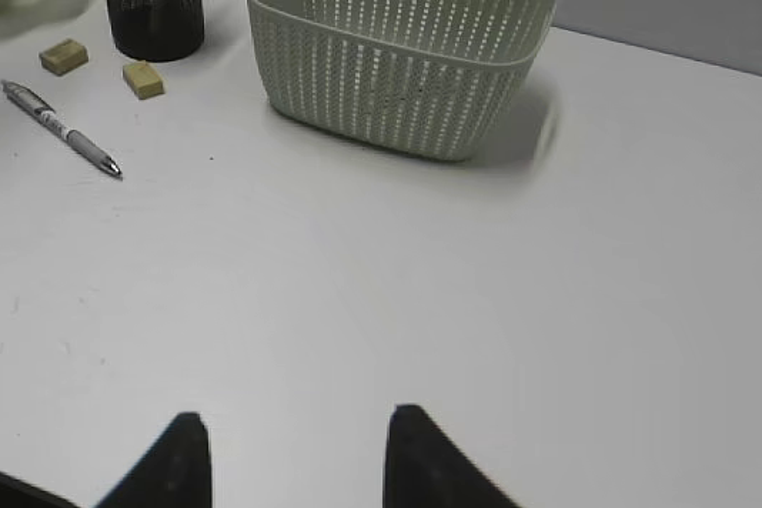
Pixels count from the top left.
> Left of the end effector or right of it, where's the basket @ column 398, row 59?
right
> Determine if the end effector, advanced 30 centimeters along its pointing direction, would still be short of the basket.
yes
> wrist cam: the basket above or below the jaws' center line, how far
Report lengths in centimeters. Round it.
up by 4 centimeters
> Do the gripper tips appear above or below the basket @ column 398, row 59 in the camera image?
below
